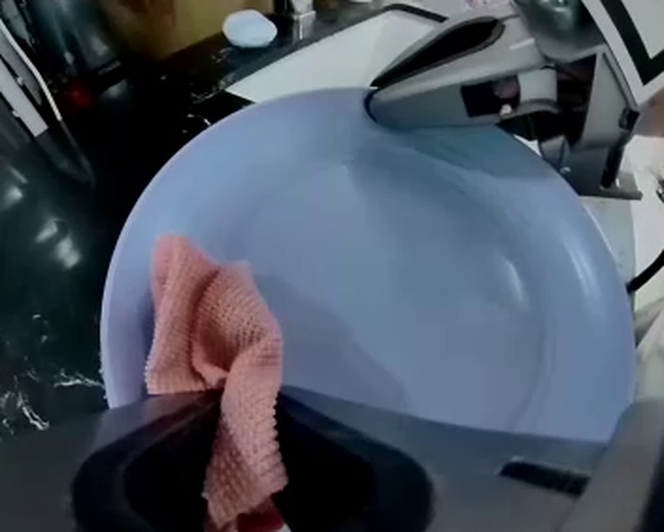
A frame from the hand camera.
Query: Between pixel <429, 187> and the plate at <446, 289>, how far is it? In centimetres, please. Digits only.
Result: 6.7
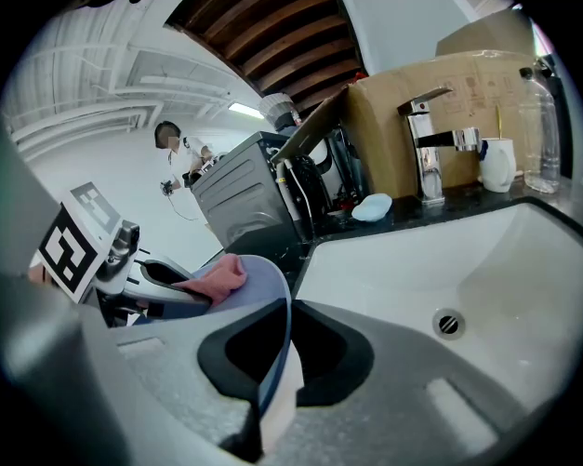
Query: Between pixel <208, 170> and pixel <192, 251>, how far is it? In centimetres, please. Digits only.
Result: 157.4
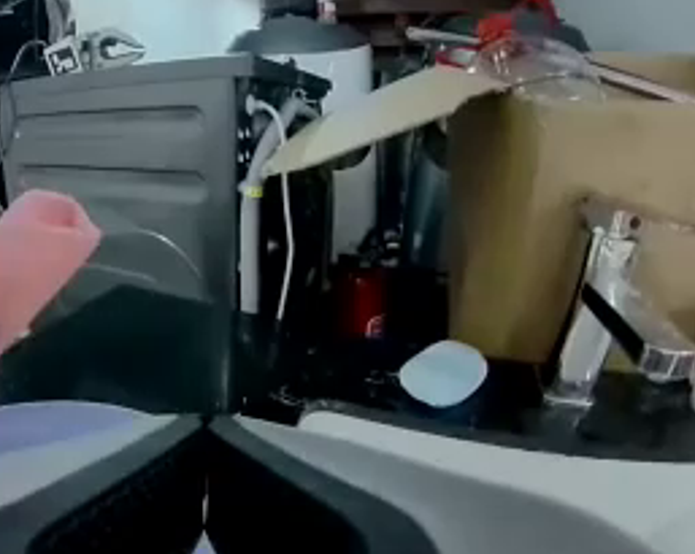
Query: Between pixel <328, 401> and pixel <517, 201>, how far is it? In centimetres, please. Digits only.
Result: 23.8
